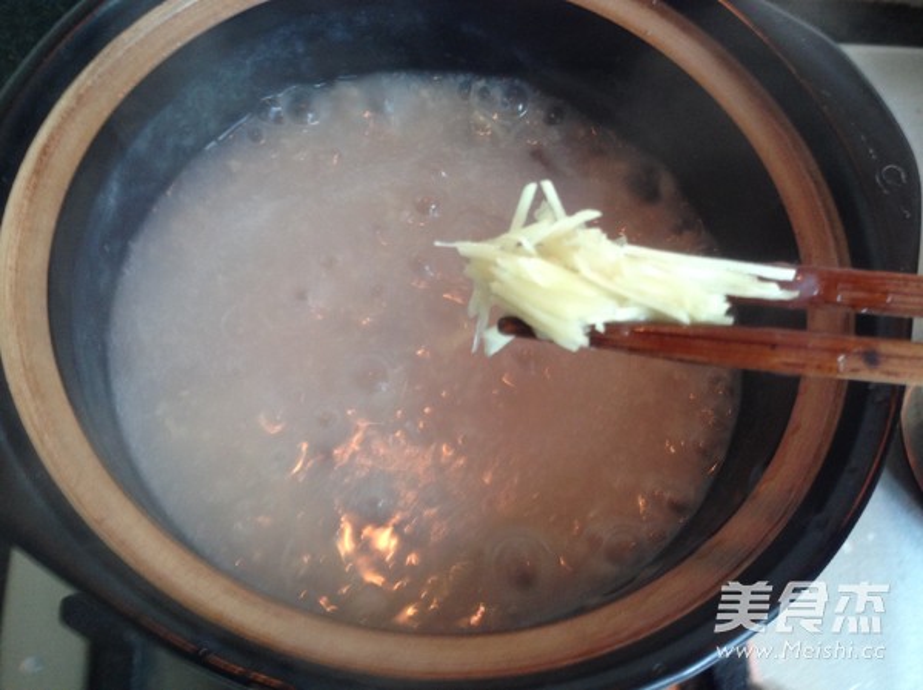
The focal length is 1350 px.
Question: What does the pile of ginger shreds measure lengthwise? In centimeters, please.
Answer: 6.5 centimetres

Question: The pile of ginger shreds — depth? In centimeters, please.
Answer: 24.2 centimetres

